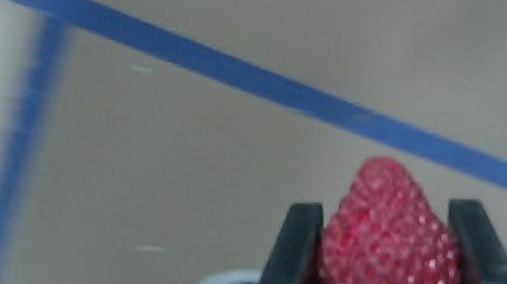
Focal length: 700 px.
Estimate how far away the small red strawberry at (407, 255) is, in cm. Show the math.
Real span ≈ 2.8 cm
Endpoints: (319, 250), (459, 259)
Span in pixels = √((459 - 319)² + (259 - 250)²) = 140 px
Distance from the camera = focal length · real span / span in pixels = 700 · 2.8 / 140 = 14.0 cm
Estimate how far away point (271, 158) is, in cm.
23.5
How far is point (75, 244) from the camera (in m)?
0.24
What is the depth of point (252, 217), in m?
0.24
